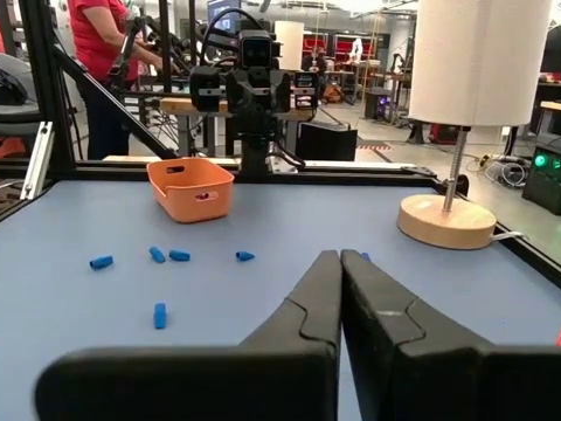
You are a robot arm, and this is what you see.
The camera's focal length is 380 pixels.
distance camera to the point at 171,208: 55 cm
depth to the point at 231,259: 46 cm
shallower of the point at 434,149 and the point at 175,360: the point at 175,360
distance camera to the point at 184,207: 55 cm
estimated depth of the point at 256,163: 75 cm
